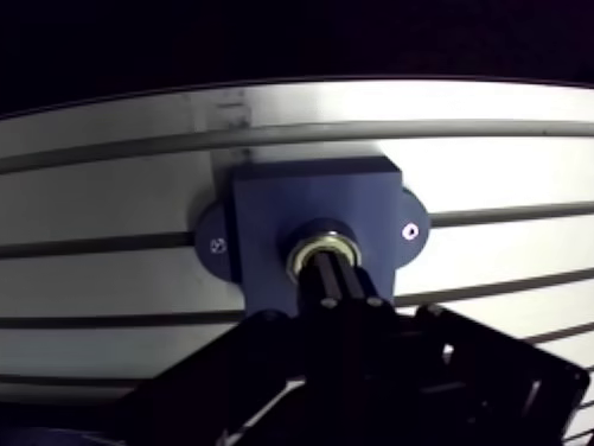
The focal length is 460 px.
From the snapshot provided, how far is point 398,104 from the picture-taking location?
0.209 m

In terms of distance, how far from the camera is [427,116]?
21.3 cm

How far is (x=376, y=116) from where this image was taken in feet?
0.690

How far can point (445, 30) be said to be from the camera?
0.652 feet

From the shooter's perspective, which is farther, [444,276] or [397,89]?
[444,276]

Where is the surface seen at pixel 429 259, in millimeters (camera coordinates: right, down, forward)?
(74, 20, 246)

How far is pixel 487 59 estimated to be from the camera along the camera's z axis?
20.7 cm

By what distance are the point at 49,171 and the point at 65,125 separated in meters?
0.027

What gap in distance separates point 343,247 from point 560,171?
0.474 ft

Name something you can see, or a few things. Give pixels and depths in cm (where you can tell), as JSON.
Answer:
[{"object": "blue housing", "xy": [272, 202], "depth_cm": 20.0}, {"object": "bearing", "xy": [299, 252]}]

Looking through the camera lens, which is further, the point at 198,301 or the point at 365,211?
the point at 198,301

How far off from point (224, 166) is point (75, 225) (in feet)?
0.279

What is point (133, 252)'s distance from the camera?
0.742 ft

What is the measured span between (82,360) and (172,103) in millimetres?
170

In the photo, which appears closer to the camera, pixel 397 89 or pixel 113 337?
pixel 397 89

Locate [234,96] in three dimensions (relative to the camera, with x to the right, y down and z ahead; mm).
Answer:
(-28, -57, 200)

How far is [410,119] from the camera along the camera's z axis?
0.213 meters

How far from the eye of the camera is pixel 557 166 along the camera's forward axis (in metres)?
0.231
